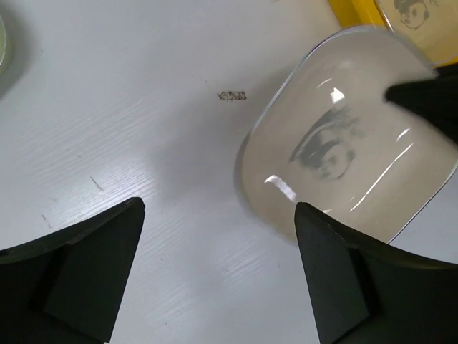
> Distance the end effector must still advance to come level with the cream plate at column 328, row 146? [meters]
Around 0.076 meters to go.
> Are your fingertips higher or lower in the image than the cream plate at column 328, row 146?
In the image, the fingertips appear lower than the cream plate at column 328, row 146.
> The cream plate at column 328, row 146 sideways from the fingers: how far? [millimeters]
Should be 83 millimeters to the right.
